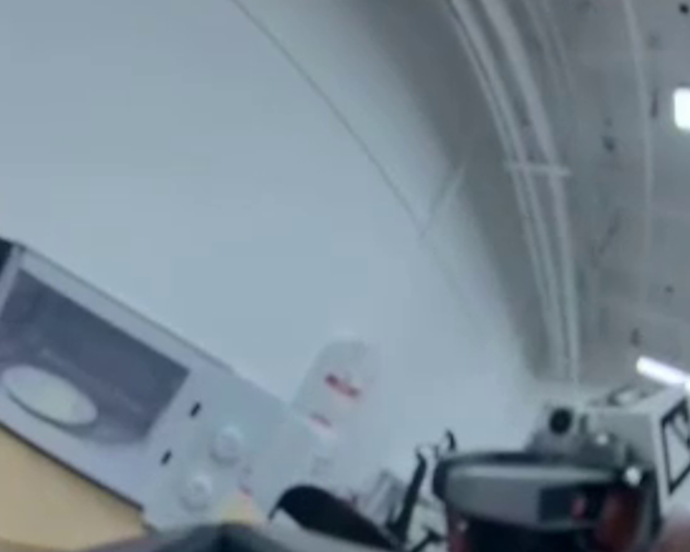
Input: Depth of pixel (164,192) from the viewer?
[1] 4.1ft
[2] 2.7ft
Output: [1]
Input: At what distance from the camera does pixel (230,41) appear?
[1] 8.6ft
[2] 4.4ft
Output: [2]
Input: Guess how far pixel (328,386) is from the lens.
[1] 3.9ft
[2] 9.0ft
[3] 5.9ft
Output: [3]
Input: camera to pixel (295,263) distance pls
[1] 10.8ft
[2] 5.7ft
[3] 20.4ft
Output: [2]
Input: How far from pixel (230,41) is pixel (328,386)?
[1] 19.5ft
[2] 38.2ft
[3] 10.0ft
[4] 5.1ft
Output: [4]
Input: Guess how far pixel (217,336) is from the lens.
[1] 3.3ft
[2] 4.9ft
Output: [2]
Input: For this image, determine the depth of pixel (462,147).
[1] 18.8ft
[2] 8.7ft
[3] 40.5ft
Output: [2]
